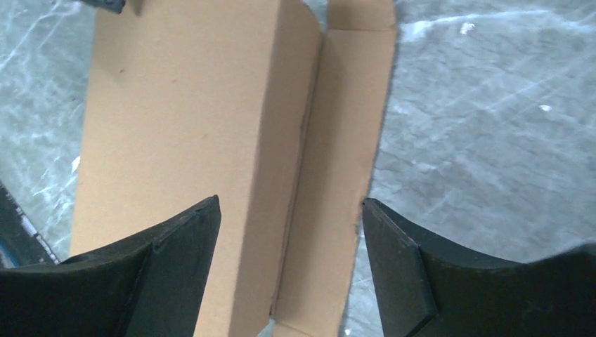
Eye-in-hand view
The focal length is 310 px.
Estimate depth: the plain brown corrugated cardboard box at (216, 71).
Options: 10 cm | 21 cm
21 cm
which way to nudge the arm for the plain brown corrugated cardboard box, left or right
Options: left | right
left
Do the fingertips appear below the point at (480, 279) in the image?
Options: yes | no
no
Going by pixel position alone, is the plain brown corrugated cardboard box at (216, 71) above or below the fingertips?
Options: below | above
above
